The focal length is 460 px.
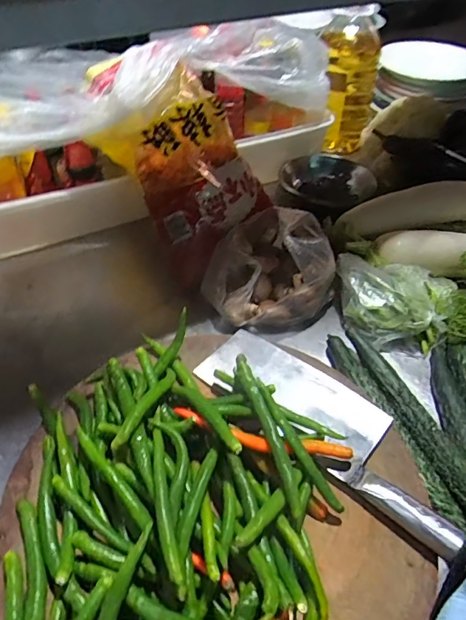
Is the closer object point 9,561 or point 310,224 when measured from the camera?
point 9,561

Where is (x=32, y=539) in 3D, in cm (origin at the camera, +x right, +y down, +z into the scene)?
(-19.2, 22.0, 44.3)

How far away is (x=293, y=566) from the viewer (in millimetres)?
432

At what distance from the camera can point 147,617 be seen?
0.392m

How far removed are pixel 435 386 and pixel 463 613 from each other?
1.372 feet

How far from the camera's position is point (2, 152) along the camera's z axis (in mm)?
798

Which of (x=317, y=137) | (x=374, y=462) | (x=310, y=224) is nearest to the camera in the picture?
(x=374, y=462)

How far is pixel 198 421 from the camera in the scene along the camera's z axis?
19.29 inches

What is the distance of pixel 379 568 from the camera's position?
448mm

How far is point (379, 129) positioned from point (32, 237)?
0.796m

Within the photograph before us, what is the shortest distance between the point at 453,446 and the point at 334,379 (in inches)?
6.60

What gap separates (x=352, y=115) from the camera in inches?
46.99

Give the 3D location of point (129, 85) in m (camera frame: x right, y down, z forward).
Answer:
(-0.182, -0.394, 0.813)

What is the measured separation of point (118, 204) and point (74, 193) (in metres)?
0.080

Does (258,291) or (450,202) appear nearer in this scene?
(258,291)

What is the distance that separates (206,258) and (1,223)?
0.380 meters

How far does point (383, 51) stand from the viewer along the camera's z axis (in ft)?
4.101

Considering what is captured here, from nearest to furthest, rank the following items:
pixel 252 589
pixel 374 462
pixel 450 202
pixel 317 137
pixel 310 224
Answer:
1. pixel 252 589
2. pixel 374 462
3. pixel 310 224
4. pixel 450 202
5. pixel 317 137

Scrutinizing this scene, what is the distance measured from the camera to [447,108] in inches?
49.53

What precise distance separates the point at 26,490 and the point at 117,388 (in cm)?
13.8

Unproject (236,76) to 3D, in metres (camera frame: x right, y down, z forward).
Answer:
(0.007, -0.486, 0.960)

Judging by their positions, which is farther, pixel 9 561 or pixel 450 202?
pixel 450 202

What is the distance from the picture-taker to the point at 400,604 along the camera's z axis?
428 mm
